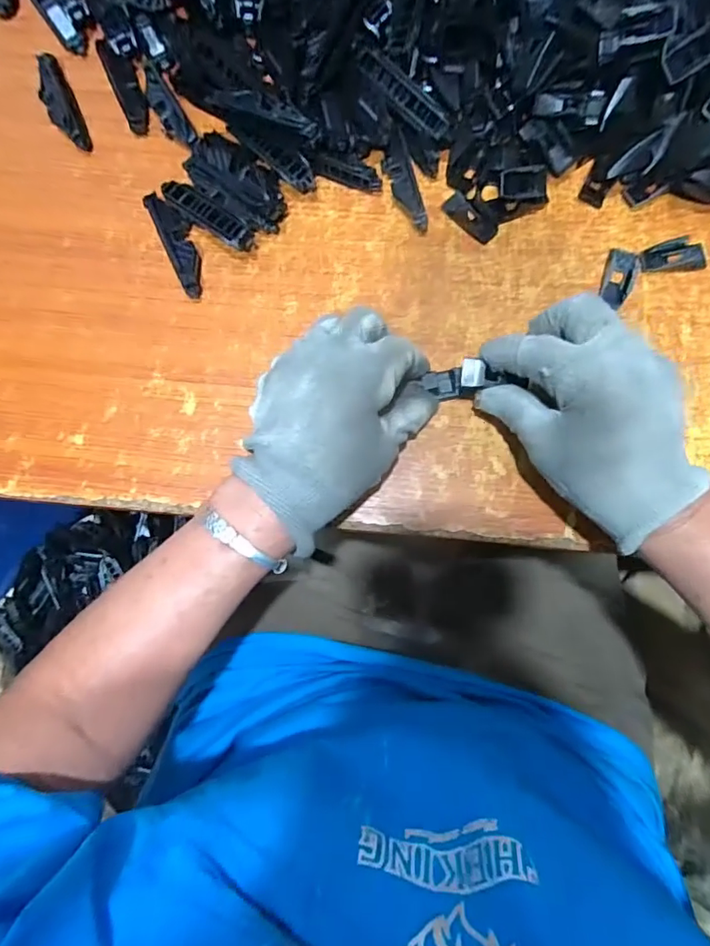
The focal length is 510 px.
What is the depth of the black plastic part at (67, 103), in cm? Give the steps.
Opposite edges: (39, 55), (86, 153)
Real size ≈ 8.0 cm
Size in the image = √((86 − 39)² + (153 − 55)²) = 109 px
Depth = focal length × real size / size in the image = 510 × 8.0 / 109 = 37.4 cm
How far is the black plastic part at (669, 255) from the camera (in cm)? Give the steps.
Opposite edges: (639, 259), (704, 252)
Real size ≈ 4.4 cm
Size in the image = √((704 − 639)² + (259 − 252)²) = 65 px
Depth = focal length × real size / size in the image = 510 × 4.4 / 65 = 34.5 cm
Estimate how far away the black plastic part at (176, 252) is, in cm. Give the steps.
Opposite edges: (153, 192), (200, 297)
Real size ≈ 8.1 cm
Size in the image = √((200 − 153)² + (297 − 192)²) = 115 px
Depth = focal length × real size / size in the image = 510 × 8.1 / 115 = 35.9 cm
